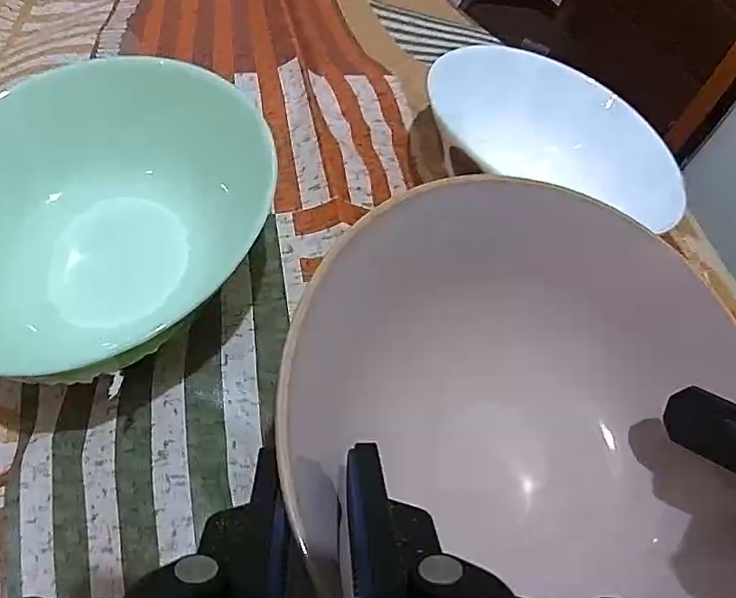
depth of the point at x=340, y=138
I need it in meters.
0.25 m.

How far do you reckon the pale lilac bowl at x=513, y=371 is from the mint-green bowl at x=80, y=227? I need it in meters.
0.18 m.

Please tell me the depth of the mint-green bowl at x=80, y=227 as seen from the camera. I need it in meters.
0.21 m.

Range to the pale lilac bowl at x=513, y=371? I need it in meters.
0.18 m.

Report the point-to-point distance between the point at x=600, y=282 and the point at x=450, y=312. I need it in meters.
0.05 m.

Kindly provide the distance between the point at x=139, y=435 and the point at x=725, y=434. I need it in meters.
0.18 m.

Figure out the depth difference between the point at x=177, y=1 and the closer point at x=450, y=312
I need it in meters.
0.18 m.

